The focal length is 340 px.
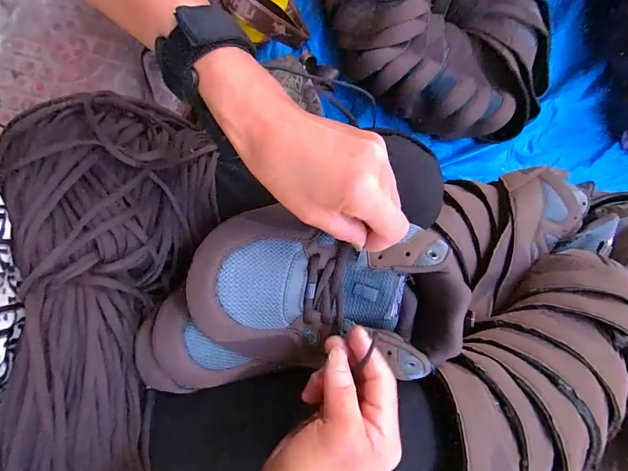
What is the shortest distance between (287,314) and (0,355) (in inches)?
7.29

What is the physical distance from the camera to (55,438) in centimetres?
23.8

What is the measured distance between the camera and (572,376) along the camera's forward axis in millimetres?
278

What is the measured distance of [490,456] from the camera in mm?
255

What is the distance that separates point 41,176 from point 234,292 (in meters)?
0.161

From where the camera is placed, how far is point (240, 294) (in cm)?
23.5

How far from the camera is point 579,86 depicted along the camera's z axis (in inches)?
30.54

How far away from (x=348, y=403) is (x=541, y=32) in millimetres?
784

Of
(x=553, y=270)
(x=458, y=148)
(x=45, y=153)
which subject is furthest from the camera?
(x=458, y=148)

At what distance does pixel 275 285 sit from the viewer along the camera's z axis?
0.799 ft

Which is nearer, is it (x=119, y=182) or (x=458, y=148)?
(x=119, y=182)

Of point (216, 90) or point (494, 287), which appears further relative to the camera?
point (494, 287)

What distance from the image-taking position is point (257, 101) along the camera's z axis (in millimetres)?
192

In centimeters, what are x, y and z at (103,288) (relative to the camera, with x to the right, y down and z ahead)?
(-15.3, 3.9, 25.1)

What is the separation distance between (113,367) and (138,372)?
2.7 cm

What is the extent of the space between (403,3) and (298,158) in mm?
596

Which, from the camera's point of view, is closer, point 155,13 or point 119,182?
point 155,13

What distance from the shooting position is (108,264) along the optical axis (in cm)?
24.6

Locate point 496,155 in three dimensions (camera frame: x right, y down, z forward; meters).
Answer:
(0.391, -0.173, 0.741)

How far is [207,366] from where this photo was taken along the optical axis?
259mm

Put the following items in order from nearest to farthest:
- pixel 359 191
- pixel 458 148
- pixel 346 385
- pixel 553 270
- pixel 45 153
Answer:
pixel 359 191 → pixel 346 385 → pixel 45 153 → pixel 553 270 → pixel 458 148

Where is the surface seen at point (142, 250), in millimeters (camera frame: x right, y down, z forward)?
(-129, 11, 259)

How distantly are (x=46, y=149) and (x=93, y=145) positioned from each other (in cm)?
3.0
